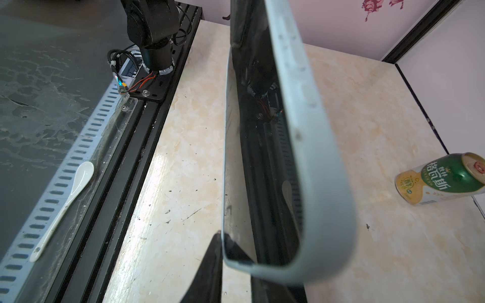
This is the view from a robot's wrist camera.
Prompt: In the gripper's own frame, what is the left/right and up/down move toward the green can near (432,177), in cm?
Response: right by 35.1; down by 9.7

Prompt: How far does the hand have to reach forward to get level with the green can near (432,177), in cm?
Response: 17.8

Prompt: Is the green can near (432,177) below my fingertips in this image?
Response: no

